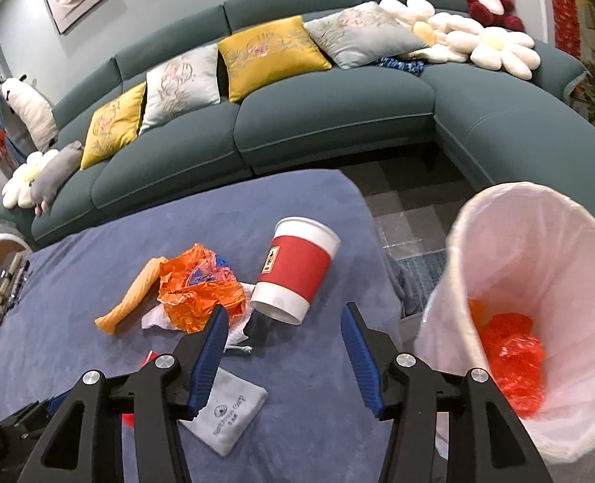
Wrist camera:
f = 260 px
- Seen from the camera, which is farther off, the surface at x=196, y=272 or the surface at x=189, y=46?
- The surface at x=189, y=46
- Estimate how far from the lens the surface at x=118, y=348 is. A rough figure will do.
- About 0.27 m
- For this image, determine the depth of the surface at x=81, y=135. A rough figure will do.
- About 1.11 m
